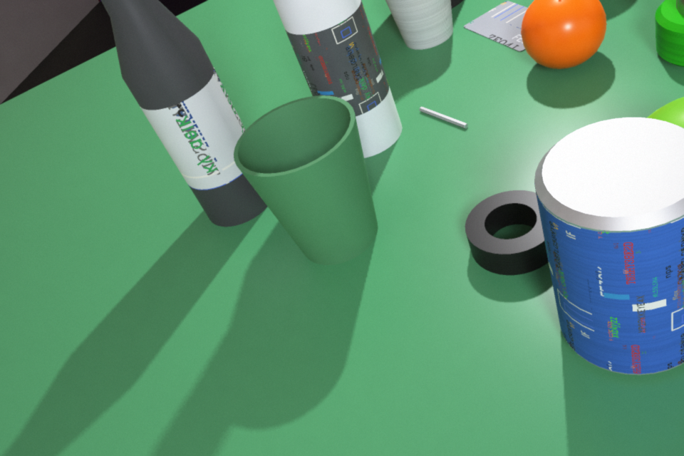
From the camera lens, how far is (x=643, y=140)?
30.0 centimetres

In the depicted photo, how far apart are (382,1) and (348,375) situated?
0.49 m

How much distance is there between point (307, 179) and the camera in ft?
1.34

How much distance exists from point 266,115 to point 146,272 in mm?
168

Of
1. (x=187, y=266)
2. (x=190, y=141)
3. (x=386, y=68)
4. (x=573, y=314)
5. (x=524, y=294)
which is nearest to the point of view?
(x=573, y=314)

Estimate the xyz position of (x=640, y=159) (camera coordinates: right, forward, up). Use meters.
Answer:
(0.129, 0.292, 0.030)

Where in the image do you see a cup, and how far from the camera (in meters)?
(318, 188), 0.415 meters

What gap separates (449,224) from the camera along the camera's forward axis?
46.3 centimetres

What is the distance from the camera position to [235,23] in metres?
0.85

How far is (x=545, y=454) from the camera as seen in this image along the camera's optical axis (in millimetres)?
327

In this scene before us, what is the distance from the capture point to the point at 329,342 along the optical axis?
1.383ft

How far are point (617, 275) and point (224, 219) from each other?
0.33 meters

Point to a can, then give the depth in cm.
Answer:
(618, 241), 27.7 cm

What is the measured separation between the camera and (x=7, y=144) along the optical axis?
31.63 inches

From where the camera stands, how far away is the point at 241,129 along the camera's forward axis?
0.51 metres

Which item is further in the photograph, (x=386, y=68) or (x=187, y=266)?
(x=386, y=68)

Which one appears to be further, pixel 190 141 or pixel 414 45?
pixel 414 45

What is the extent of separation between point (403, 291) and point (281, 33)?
0.45m

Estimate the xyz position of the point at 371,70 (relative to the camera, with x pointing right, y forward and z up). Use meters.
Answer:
(0.022, 0.510, 0.118)
